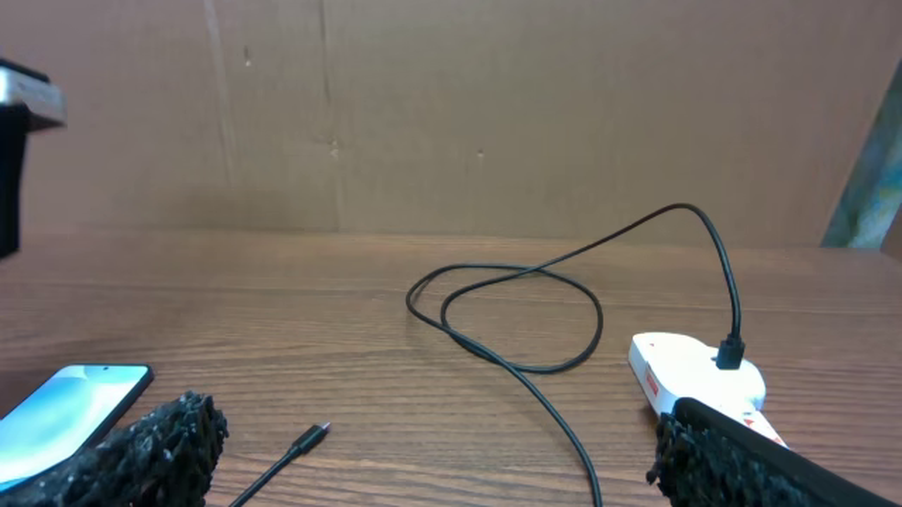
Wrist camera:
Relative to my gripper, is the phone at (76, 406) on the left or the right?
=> left
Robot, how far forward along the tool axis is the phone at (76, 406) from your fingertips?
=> approximately 18.0 cm
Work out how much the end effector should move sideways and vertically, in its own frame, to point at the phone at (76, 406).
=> 27.1 cm left, 16.9 cm down
